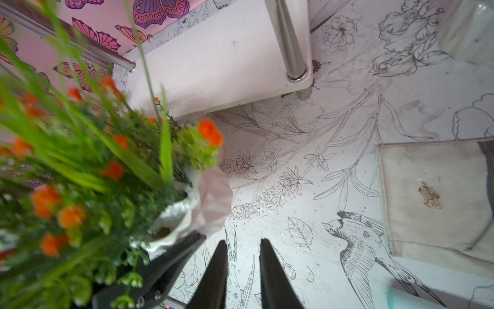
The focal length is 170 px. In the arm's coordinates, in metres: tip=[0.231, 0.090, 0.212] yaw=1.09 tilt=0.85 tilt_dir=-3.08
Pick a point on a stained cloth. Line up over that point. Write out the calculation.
Stained cloth: at (433, 195)
Spot straight below the gripper: (310, 217)
Offset right in the image: about 0.139 m
Offset up in the image: about 0.031 m
Image right, in the arm's axes = (cos(yaw), sin(yaw)) = (cos(1.09), sin(1.09)) = (0.462, 0.887)
Image up, in the arm's axes = (-sin(yaw), cos(yaw)) = (-0.887, 0.462)
Move = offset right * image right + offset up * image up = 0.139 * (0.462, 0.887) + 0.031 * (-0.887, 0.462) = (0.037, 0.138) m
Target = tip + move = (0.231, 0.090) + (0.037, 0.138) = (0.268, 0.228) m
Distance to move = sqrt(0.037^2 + 0.138^2) = 0.143 m
Lined up already (within 0.02 m)? 0.143 >= 0.02, so no
